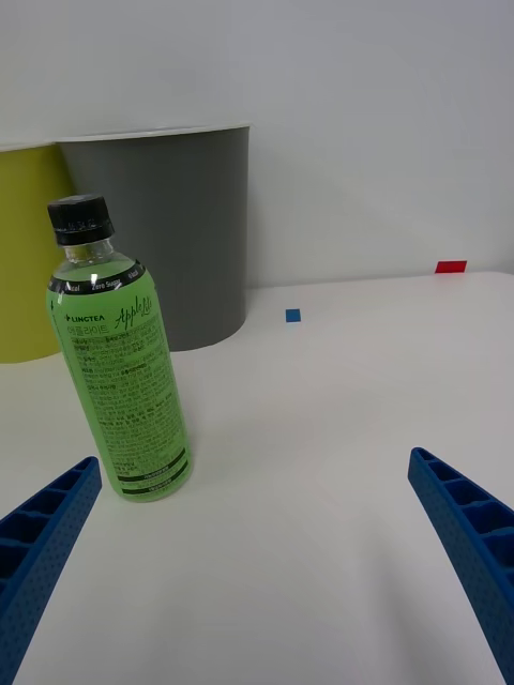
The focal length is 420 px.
Operator: Can the camera see the gray bin right now? Reply YES or NO.
Robot: YES
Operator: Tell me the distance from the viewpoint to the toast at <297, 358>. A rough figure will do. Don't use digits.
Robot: not in view
Operator: Where in the image can you see a bottle?
Robot: <121, 364>
